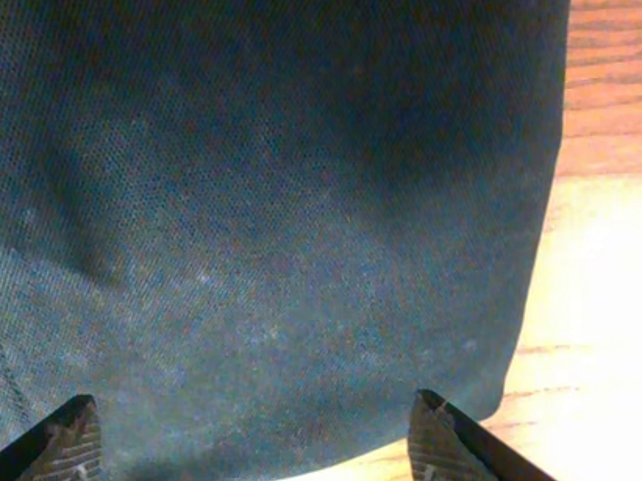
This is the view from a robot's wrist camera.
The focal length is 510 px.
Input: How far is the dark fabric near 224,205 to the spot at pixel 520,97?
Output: Roughly 8.3 cm.
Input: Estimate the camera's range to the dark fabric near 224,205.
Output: Somewhere near 13.0 cm.
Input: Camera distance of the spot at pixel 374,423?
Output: It's roughly 18.6 cm from the lens.
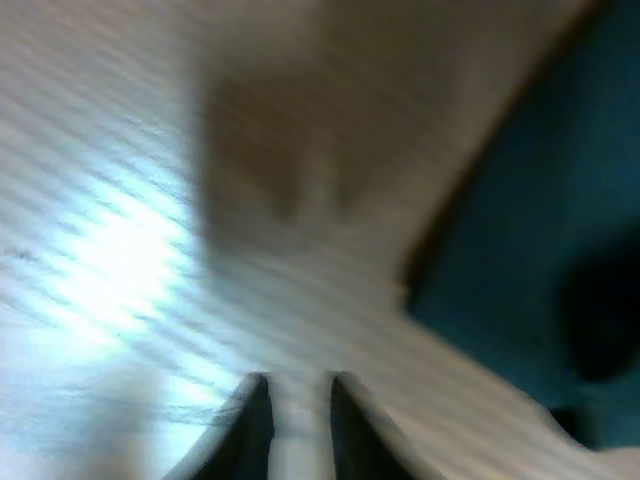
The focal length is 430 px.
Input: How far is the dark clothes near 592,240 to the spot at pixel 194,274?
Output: Roughly 12.7 cm.
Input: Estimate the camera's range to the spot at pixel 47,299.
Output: Somewhere near 12.3 cm.
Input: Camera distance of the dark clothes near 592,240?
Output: It's roughly 14.3 cm from the lens.
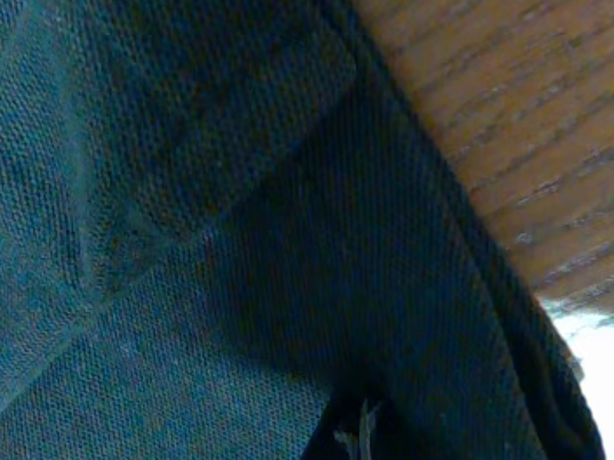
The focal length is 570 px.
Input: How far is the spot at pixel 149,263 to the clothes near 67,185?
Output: Roughly 1.8 cm.
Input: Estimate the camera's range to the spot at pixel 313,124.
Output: Somewhere near 7.8 cm.
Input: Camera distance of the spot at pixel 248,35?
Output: It's roughly 7.7 cm from the lens.
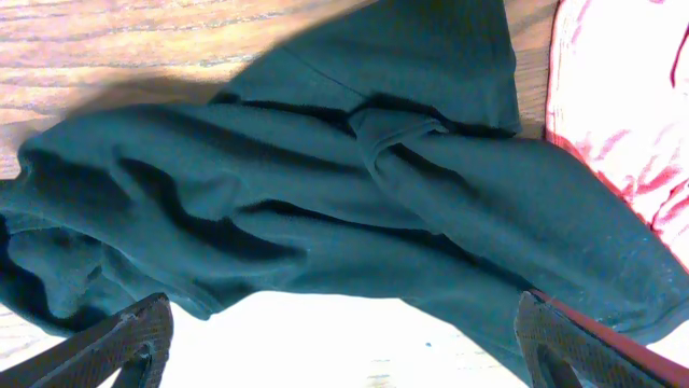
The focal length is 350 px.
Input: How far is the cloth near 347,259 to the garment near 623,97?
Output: Roughly 24.8 cm.
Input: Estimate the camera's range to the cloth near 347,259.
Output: Somewhere near 27.9 cm.
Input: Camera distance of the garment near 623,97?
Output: It's roughly 26.6 cm from the lens.
